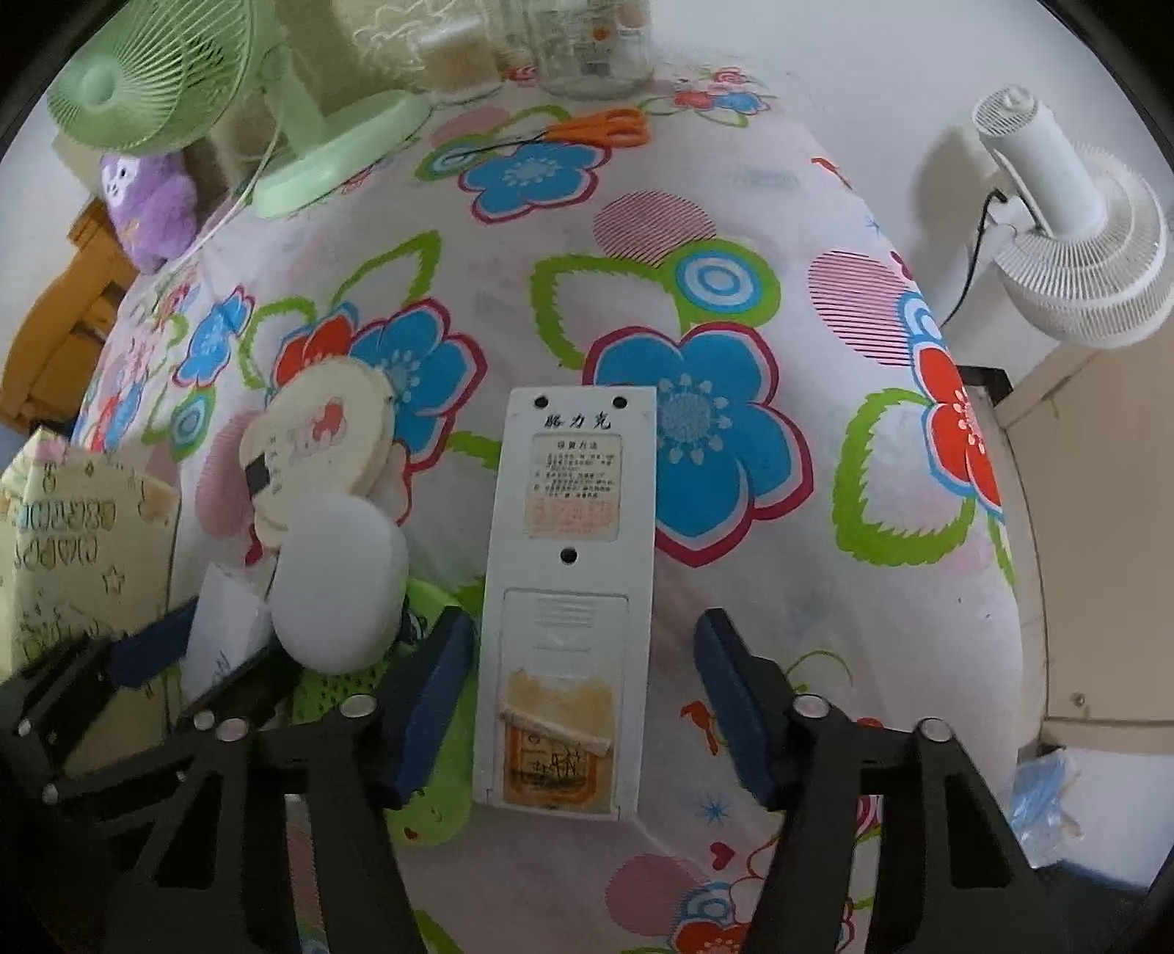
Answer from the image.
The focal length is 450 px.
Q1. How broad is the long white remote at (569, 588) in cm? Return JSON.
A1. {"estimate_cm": 4.2}

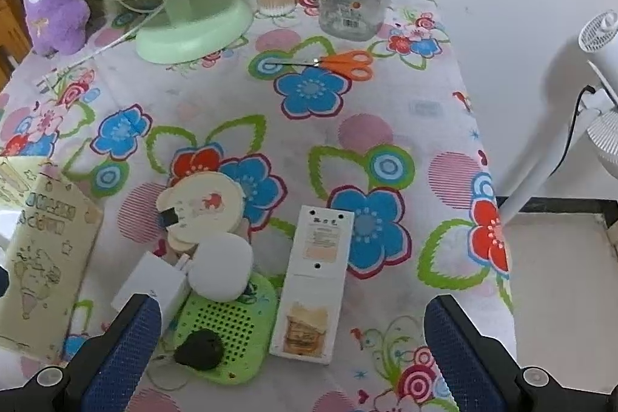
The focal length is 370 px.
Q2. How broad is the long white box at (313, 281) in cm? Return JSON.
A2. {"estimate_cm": 4.4}

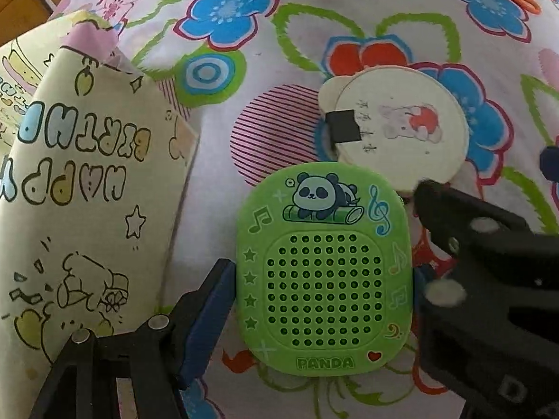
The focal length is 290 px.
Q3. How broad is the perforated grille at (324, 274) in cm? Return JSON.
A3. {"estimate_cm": 4.7}

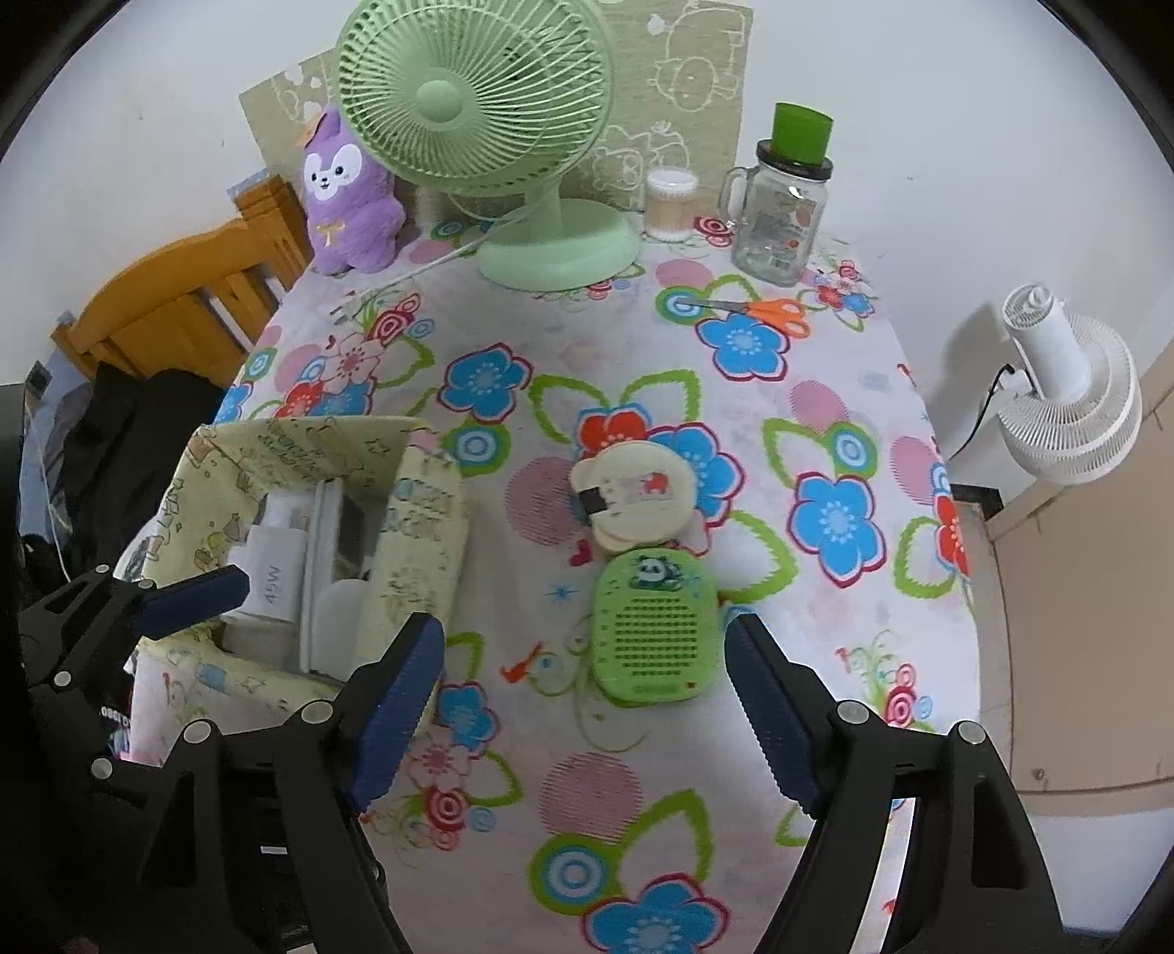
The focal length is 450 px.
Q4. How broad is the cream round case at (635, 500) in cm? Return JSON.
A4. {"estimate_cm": 7.6}

